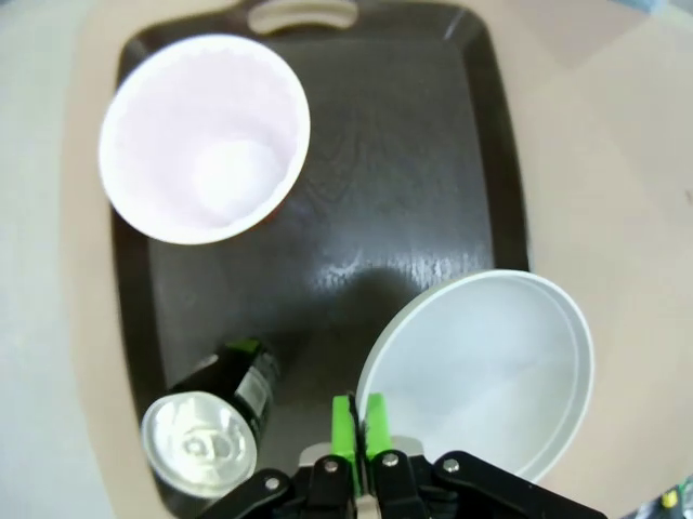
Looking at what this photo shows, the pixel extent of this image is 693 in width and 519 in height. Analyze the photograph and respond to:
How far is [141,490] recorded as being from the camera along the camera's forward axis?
0.836 feet

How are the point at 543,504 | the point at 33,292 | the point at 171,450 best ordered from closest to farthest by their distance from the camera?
the point at 543,504
the point at 171,450
the point at 33,292

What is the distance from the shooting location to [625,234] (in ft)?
0.970

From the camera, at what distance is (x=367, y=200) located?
28.0cm

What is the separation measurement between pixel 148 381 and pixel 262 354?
0.092 meters

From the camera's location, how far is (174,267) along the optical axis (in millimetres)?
260

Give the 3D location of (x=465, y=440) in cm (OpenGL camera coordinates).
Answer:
(5.9, -8.0, -16.4)

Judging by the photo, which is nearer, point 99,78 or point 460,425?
point 460,425

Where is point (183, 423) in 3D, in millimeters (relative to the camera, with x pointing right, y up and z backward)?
(-67, -68, -153)

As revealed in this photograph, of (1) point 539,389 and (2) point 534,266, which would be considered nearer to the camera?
(1) point 539,389

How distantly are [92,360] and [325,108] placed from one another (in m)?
0.260

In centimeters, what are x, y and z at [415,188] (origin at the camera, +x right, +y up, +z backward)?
(5.7, 5.9, -28.5)

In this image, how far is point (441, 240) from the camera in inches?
11.36

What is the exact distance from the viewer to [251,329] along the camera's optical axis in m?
0.267

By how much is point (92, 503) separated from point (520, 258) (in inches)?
16.26

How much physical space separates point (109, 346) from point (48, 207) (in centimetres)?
12.2

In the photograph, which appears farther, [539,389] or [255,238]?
[255,238]

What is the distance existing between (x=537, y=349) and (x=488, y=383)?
2.7cm

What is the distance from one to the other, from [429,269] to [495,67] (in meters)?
0.182

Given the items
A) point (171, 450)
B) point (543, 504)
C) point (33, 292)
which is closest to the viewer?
point (543, 504)

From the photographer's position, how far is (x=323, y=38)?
274 millimetres

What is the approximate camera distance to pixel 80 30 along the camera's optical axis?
248 mm

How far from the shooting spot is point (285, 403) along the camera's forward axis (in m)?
0.271
